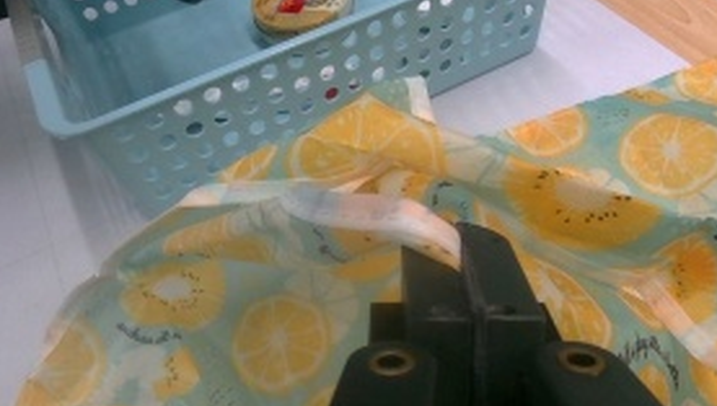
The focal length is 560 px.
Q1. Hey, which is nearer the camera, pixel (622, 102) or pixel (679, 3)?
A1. pixel (622, 102)

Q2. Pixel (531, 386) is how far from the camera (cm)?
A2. 7.1

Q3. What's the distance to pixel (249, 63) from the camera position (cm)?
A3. 27.3

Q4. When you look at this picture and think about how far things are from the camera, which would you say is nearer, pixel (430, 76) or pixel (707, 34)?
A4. pixel (430, 76)

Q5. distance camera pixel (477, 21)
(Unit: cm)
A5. 32.5

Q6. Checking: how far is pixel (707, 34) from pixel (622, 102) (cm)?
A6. 14.7

